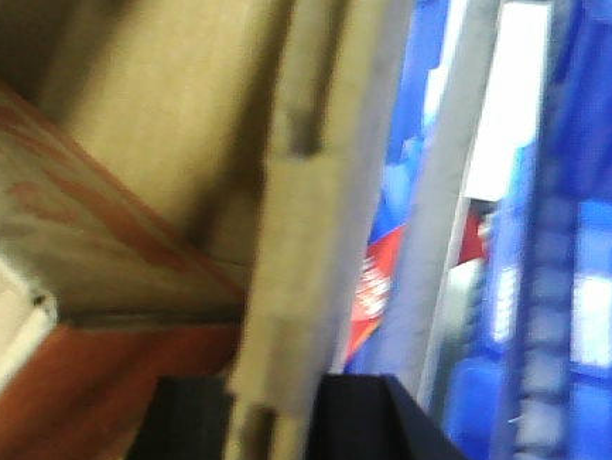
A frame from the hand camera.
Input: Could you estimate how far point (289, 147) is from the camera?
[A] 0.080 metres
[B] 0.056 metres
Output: A
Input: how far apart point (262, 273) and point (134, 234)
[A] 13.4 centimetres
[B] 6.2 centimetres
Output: A
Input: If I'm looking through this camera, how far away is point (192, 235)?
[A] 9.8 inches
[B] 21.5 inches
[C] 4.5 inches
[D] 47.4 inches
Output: A
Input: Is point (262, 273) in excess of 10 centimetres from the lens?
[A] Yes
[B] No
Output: B
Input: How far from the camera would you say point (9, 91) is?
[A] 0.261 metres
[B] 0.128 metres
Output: A
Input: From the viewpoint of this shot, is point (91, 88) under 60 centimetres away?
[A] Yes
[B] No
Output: A
